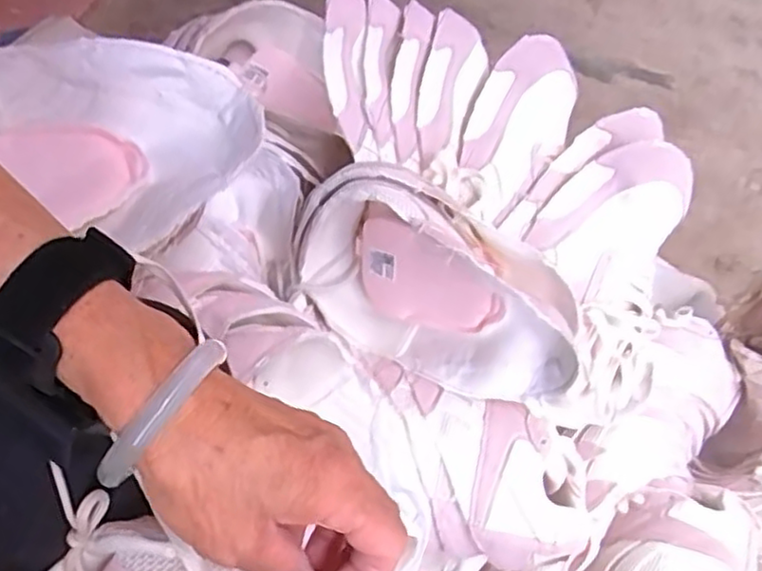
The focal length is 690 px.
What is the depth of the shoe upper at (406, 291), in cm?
52.0
